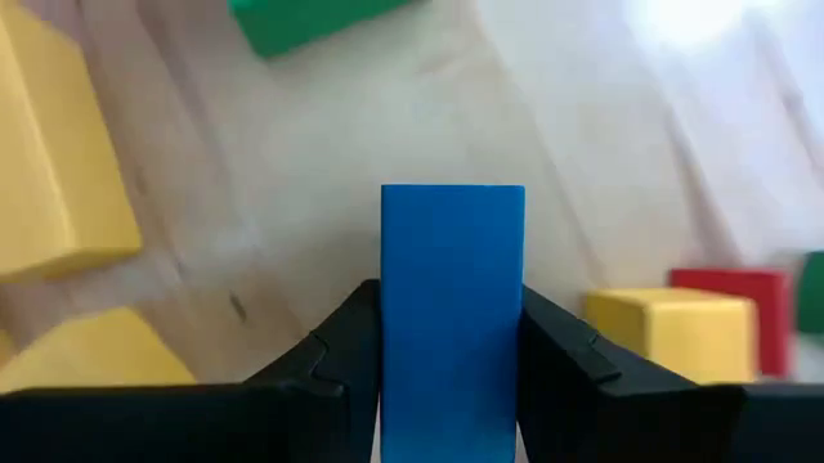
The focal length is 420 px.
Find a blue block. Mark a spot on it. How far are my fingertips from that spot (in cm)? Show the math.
Where the fingertips would meet: at (451, 303), depth ~ 10.9 cm
Blue block: at (452, 310), depth ~ 8.2 cm
Forward = object depth - fingertip depth = 8.2 - 10.9 = -2.7 cm
Right of the fingertips ~ -0.2 cm
Down from the fingertips ~ -0.3 cm
Total distance = sqrt(forward**2 + right**2 + down**2) = sqrt((-2.7)**2 + (-0.2)**2 + (-0.3)**2) = 2.7 cm
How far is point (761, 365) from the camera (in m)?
0.12
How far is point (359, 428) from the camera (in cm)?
7.3
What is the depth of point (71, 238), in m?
0.09
